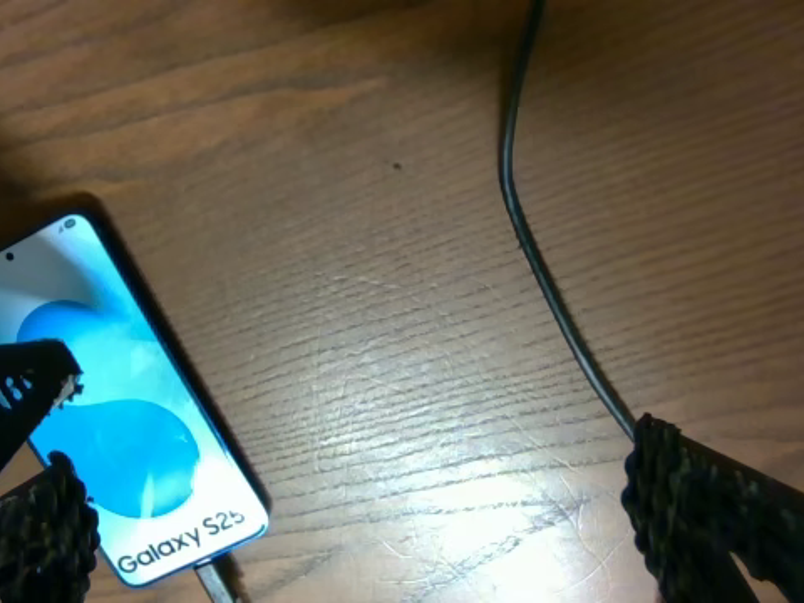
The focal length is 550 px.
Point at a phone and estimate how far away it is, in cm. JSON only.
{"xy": [56, 290], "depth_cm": 21.8}
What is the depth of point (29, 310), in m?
0.222
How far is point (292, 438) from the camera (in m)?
0.230
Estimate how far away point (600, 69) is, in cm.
18.3
